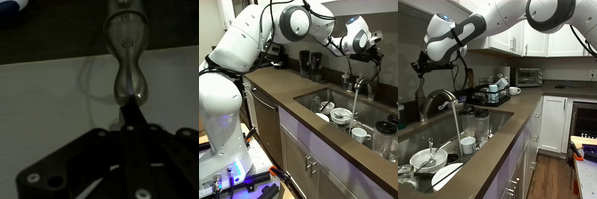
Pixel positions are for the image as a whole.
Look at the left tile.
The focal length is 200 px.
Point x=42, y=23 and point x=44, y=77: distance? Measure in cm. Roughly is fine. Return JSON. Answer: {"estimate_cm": 10}
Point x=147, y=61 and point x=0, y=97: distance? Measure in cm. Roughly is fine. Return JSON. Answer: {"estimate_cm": 26}
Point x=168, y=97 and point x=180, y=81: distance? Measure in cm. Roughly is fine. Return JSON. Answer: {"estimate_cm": 3}
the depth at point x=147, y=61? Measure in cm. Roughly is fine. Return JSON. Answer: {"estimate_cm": 33}
